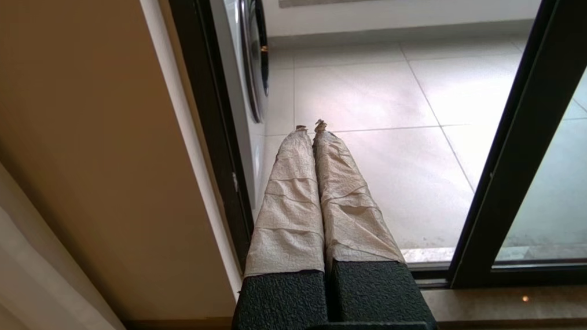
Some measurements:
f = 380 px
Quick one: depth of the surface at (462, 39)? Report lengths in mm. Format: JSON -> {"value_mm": 2075}
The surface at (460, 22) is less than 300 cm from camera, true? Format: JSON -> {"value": true}
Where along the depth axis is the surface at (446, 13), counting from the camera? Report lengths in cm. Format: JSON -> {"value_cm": 211.4}
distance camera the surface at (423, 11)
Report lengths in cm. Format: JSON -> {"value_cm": 211.2}
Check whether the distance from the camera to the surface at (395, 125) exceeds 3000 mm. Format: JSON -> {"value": false}
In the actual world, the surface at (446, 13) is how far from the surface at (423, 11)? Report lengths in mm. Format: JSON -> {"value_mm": 125}
